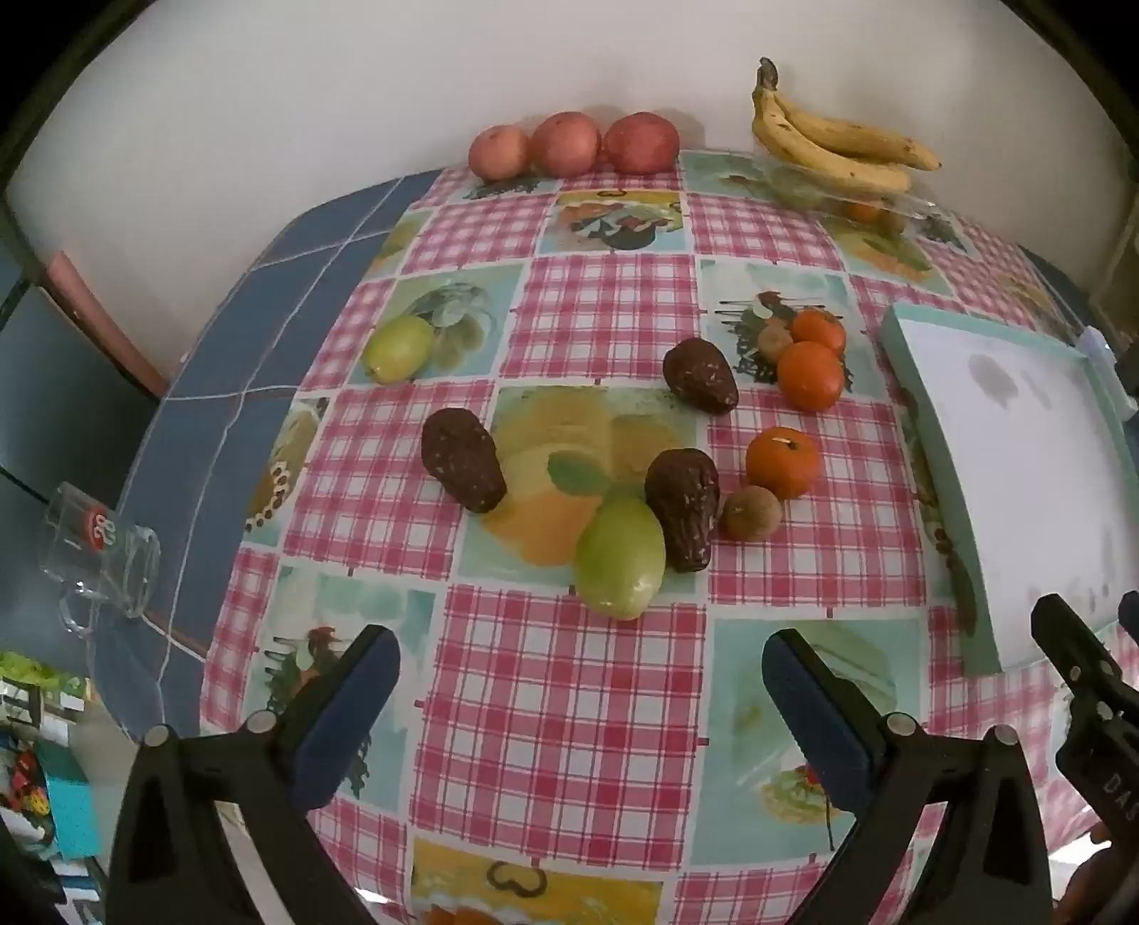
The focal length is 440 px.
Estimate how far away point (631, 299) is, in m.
0.27
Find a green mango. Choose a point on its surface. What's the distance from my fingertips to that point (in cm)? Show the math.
Where the fingertips would meet: at (576, 614), depth ~ 13.1 cm
Green mango: at (618, 557), depth ~ 17.0 cm
Ahead = object depth - fingertip depth = 17.0 - 13.1 = 3.9 cm
Right of the fingertips ~ 1.7 cm
Down from the fingertips ~ -1.3 cm
Straight-line distance = sqrt(ahead**2 + right**2 + down**2) = sqrt(3.9**2 + 1.7**2 + (-1.3)**2) = 4.4 cm
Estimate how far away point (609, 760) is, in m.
0.16
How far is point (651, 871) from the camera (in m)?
0.14
